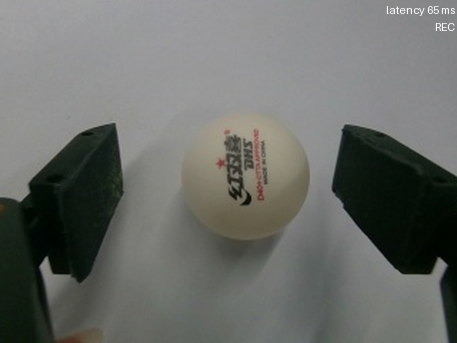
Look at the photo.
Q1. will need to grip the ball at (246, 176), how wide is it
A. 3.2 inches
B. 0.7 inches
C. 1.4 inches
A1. C

